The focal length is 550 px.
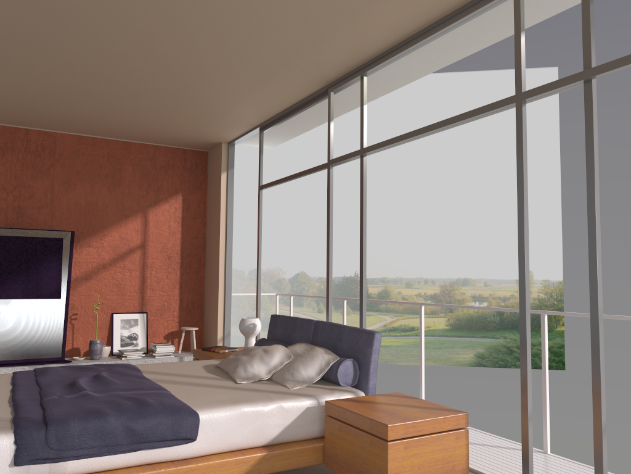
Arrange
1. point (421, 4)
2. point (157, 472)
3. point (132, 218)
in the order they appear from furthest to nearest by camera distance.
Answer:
point (132, 218) → point (421, 4) → point (157, 472)

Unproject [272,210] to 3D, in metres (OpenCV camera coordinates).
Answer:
(-1.95, -1.22, 24.88)

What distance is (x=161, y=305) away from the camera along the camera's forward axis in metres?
7.56

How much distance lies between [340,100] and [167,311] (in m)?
3.88

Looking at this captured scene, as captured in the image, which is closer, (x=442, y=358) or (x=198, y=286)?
(x=198, y=286)

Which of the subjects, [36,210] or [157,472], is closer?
[157,472]

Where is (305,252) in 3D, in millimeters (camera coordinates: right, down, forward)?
(-428, 676, 24471)

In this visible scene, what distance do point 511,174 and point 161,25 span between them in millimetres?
21408

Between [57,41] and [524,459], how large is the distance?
14.7 ft

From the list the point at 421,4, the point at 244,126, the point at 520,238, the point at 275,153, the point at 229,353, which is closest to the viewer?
the point at 520,238

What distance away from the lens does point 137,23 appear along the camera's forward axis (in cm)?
403

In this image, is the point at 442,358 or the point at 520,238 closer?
the point at 520,238

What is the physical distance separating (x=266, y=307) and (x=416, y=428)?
22009mm

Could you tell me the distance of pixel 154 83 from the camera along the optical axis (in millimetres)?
5273

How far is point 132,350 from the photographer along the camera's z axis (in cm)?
698

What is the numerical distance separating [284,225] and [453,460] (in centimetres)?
2194

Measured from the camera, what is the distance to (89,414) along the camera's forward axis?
2792mm

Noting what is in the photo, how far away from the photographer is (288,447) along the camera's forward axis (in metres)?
3.22

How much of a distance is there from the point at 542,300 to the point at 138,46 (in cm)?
2158

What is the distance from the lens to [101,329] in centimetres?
716

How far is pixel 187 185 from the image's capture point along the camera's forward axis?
7.85 meters

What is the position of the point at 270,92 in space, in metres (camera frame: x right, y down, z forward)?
(-0.45, -1.45, 5.48)

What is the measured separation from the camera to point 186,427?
2931 millimetres
